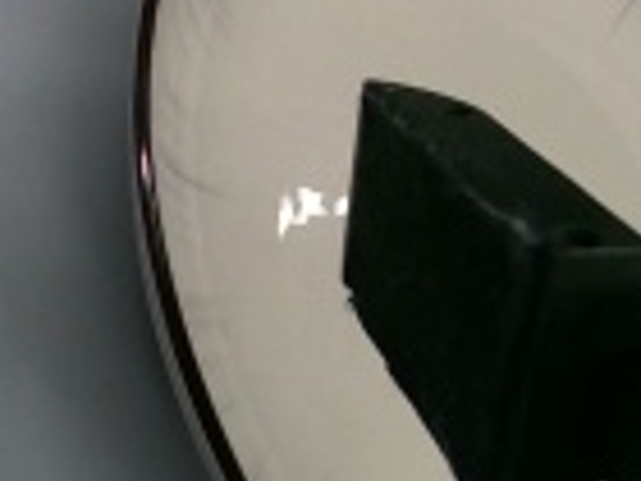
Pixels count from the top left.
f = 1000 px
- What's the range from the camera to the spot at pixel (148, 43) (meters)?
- 0.125 m.
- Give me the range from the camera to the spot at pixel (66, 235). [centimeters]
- 14.7 cm.
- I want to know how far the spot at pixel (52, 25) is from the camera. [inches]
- 6.2 in.
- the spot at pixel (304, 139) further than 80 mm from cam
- Yes.
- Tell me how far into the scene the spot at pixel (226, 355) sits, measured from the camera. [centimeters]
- 14.5 cm.
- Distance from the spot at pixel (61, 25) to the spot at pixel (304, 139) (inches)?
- 1.8 in.
